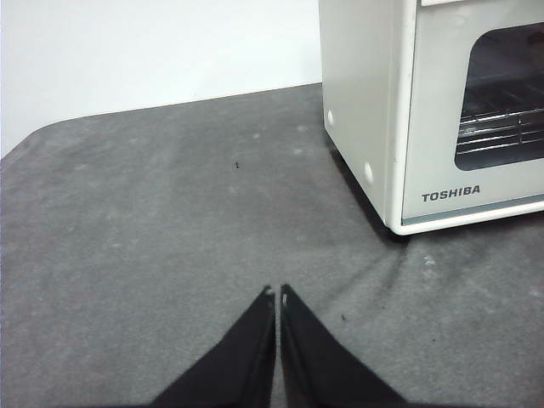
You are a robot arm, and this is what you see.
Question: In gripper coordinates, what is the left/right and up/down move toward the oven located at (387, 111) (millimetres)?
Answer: right by 68 millimetres, up by 41 millimetres

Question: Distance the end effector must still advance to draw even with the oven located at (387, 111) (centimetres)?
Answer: 13.3 centimetres

